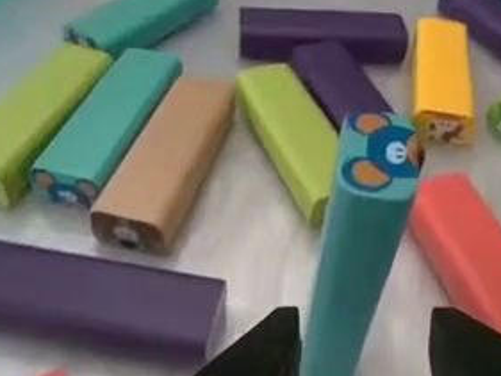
Q: Treating the image as a 2D array with row 0 at the bottom, is the purple block at 79,298 in a lower-numbered row than the green block at 8,130?
A: Yes.
Q: If the image is rotated 180 degrees, which side of the brown block at 159,164 does the purple block at 79,298 end up on: left or right?
A: Right.
Q: In OpenGL-style texture coordinates with v = 0 at the bottom of the image, which has the smaller v, the green block at 8,130 or the purple block at 79,298?
A: The purple block.
Q: With sorted(objs, key=lambda o: o.x), would the brown block at 159,164 appear after or before a detection at the image's centre column?
A: Before.
Q: In an upside-down mirrored copy of this picture, flipped only top to bottom, which half holds the green block at 8,130: right or left?
A: Left.
Q: If this photo were printed on clear film and viewed from the front, would the teal block at 357,262 be on the left or right of the purple block at 79,298?
A: Right.
